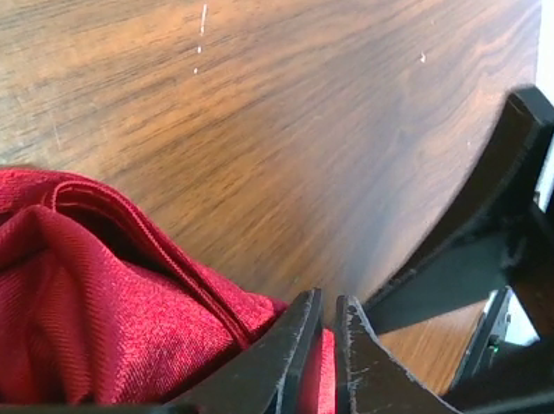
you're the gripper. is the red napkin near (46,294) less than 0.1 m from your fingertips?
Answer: yes
